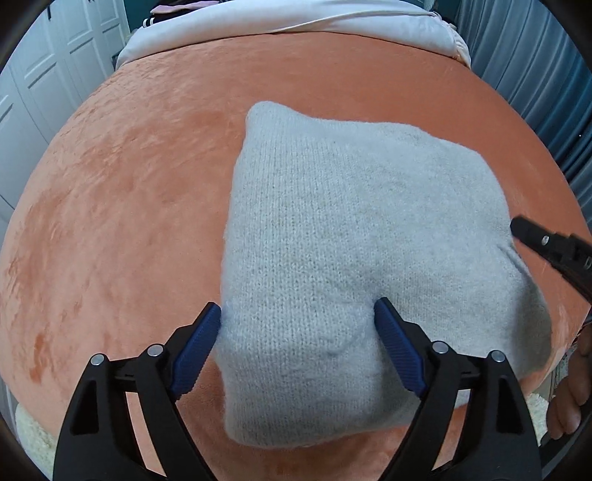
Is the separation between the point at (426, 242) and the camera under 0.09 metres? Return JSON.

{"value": false}

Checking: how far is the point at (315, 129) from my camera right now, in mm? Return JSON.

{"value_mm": 175}

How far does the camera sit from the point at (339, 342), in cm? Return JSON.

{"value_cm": 9.5}

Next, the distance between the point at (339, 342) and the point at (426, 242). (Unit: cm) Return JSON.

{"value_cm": 8.4}

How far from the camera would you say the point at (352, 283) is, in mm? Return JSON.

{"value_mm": 112}

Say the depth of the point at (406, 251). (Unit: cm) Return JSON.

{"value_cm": 12.4}

